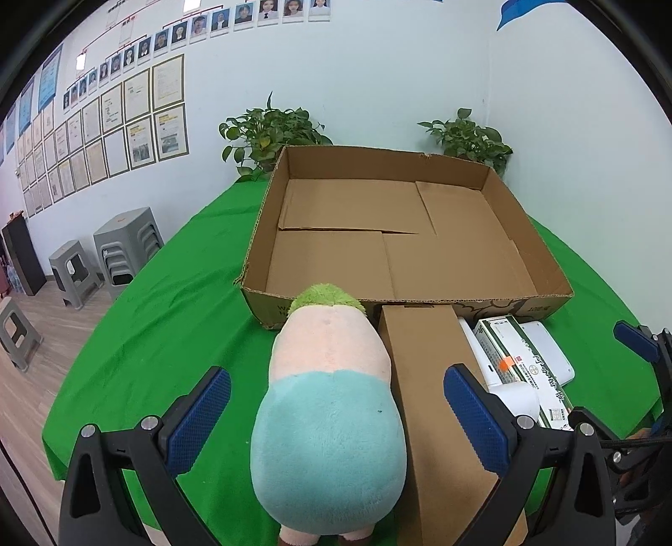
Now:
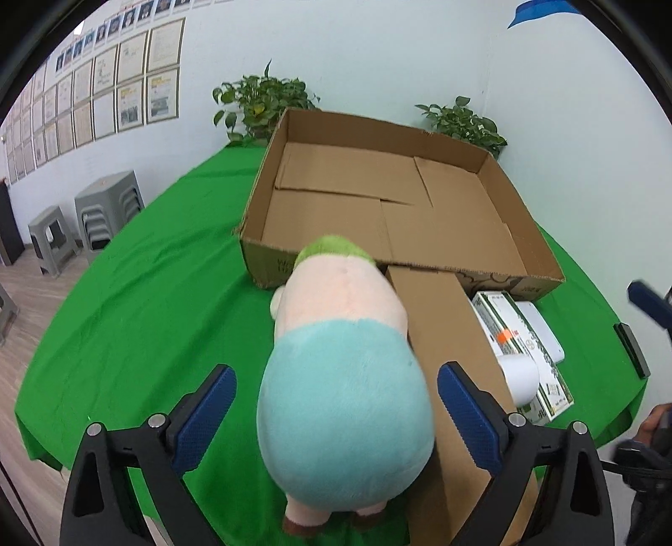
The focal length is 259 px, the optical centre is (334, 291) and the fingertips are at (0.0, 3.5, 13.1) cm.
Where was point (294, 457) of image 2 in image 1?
[269, 490]
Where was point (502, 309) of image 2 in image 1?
[505, 335]
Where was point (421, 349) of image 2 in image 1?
[409, 386]
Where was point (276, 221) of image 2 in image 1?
[279, 263]
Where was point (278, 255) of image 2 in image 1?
[277, 302]
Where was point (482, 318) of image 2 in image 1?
[482, 347]
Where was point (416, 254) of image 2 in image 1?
[418, 286]
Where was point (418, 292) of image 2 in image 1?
[412, 329]
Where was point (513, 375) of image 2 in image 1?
[512, 403]
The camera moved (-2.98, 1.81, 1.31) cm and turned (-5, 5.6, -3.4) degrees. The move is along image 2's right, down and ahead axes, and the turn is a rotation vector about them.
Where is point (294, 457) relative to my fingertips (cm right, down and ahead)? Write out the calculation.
In image 1: (269, 490)
Lens distortion: too large to triangulate
Estimated depth: about 9.2 cm
Right of the camera: about -1.7 cm
Down from the camera: about 7.0 cm
Offset = (right, down, depth) - fingertips = (-1.7, 7.0, 9.2) - (0.0, 3.5, 13.1) = (-1.7, 3.5, -3.9) cm
Between the fingers? no
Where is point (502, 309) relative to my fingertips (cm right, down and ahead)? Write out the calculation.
In image 1: (505, 335)
Lens distortion: large, but it mostly cancels out here
Corrected for the turn = (505, 335) rotated by (5, -5.6, 3.4) degrees = (467, 319)
Disparity in x = 467 - 502 = -35 px
Pixels from centre = 467 - 334 = 133 px
Depth = (focal length * move right - pixels from centre * move ahead) / disparity = (259 * (-2.98) - 133 * 1.31) / (-35) = (-771.82 - 174.23) / (-35) = -946.05 / (-35) = 27.0 cm
Right of the camera: about 20.6 cm
Down from the camera: about 2.2 cm
Offset = (right, down, depth) - fingertips = (20.6, 2.2, 27.0) - (0.0, 3.5, 13.1) = (20.6, -1.3, 13.9) cm
Between the fingers? no
